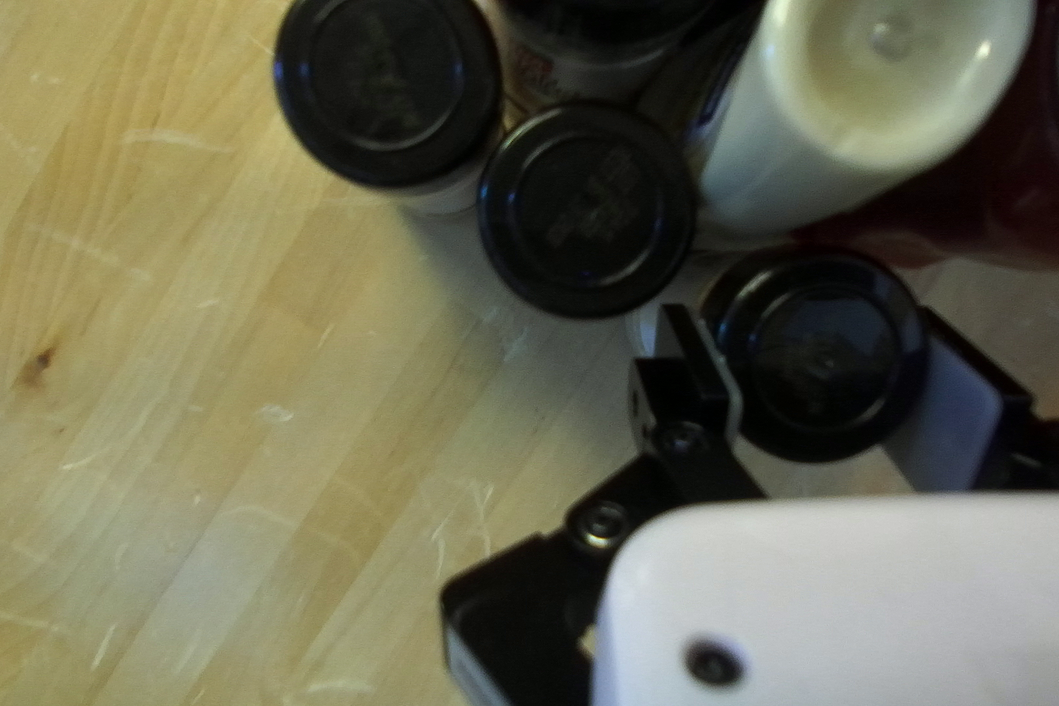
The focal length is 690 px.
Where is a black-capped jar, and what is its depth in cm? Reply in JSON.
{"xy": [386, 62], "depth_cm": 13.1}
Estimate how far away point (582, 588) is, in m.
0.102
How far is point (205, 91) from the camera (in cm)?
23.5
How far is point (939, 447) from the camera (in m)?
0.135
